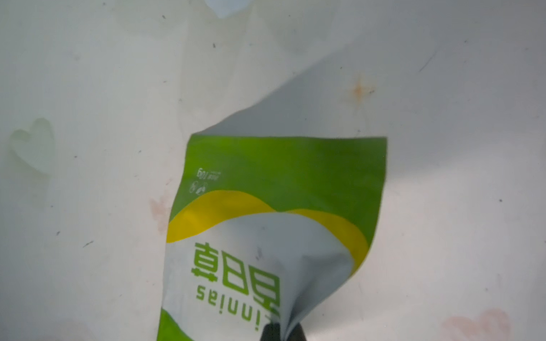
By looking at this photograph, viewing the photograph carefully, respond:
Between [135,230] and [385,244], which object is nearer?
[385,244]

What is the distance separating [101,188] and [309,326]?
15.9cm

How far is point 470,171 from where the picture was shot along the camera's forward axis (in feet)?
0.43

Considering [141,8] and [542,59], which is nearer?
[542,59]

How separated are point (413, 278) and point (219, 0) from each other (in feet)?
0.62

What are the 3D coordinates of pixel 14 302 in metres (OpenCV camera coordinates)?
(-0.191, 0.091, 0.172)

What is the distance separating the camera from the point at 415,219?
0.14m

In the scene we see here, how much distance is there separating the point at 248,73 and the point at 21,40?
0.502 feet

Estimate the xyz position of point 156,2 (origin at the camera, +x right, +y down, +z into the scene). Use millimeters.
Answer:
(-69, -92, 154)

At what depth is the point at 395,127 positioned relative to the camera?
136 mm

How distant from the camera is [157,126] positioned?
155 millimetres

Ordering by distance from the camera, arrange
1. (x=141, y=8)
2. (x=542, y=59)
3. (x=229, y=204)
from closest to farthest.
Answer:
(x=229, y=204), (x=542, y=59), (x=141, y=8)

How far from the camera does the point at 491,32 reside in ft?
0.42

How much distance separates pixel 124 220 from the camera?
0.16 meters

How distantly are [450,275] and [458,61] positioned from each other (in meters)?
0.11

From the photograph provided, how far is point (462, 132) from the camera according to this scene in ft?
0.43

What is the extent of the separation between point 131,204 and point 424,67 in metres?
0.19

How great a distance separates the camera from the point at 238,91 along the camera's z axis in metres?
0.15

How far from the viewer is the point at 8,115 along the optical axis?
16.9 cm

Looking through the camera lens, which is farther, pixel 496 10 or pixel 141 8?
pixel 141 8

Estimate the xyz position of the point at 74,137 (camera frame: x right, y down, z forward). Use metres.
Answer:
(-0.131, -0.019, 0.163)

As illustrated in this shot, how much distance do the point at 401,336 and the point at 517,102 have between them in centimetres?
13.6

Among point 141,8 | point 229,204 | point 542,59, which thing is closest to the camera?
point 229,204
